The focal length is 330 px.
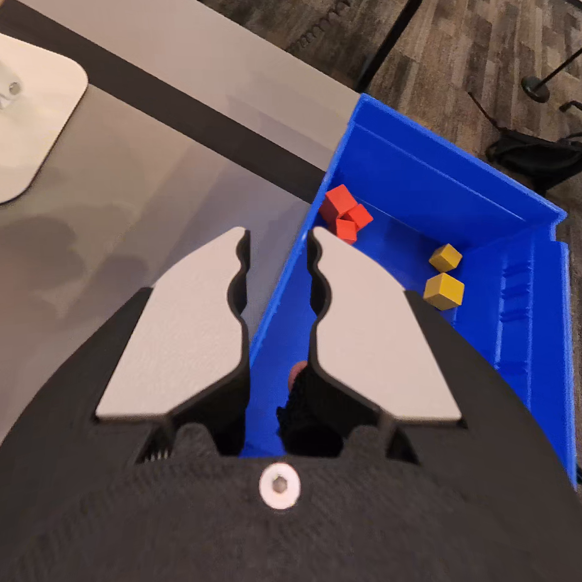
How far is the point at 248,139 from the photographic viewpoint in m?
0.336

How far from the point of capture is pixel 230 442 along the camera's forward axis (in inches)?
10.12

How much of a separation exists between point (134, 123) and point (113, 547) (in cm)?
34.4

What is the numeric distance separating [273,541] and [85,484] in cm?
3.1

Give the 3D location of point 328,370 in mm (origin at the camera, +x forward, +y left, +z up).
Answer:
(74, -8, -16)

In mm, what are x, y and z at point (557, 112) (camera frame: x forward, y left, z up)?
(2455, -2008, 1378)

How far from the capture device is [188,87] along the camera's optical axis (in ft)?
1.076

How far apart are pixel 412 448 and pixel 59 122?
1.171ft

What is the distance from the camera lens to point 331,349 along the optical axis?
79mm

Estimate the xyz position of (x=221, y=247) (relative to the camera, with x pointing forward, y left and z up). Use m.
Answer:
(0.111, 0.024, 0.016)

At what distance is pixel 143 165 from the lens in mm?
291

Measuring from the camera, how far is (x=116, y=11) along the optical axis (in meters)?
0.324

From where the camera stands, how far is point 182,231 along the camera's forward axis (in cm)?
28.9

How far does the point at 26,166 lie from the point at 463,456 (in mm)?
340

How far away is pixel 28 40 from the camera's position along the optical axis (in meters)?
0.284

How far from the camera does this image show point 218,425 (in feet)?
0.254

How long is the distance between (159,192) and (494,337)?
32.3 cm
